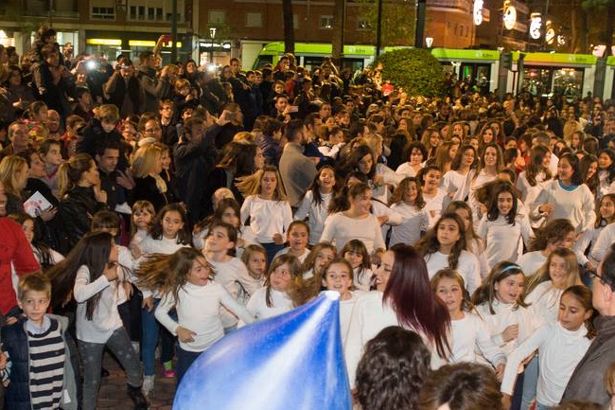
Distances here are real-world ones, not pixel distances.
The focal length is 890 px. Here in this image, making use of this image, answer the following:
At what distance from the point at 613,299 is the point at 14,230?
430 cm

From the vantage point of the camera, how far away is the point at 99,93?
1658 cm

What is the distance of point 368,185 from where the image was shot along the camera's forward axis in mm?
8484

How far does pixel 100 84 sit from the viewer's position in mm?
17596

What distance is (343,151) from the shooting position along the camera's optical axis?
1094 cm

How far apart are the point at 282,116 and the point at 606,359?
1114cm

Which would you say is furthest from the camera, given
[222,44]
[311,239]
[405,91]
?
[222,44]

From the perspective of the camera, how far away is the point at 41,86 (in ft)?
45.4

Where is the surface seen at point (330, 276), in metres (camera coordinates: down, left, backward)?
(0.48, -0.15, -5.96)

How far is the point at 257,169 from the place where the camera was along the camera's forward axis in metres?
9.94

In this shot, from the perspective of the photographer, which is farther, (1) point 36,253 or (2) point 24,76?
(2) point 24,76

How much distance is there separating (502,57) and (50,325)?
1289 inches

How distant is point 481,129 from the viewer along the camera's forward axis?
13.1 metres

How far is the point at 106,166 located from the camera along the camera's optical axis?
9.38 meters

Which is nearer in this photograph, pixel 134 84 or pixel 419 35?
pixel 134 84

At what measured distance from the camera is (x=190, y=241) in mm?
8914

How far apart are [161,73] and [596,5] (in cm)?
5260

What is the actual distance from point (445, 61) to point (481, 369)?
34660mm

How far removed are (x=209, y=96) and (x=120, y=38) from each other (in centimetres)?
4820

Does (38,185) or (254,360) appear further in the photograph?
(38,185)

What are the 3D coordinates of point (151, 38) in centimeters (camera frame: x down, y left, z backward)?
(-1156, 1083, -6178)

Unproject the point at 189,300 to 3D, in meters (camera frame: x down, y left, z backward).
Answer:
(0.74, 0.92, -6.85)

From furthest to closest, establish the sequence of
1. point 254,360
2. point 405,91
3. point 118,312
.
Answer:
1. point 405,91
2. point 118,312
3. point 254,360
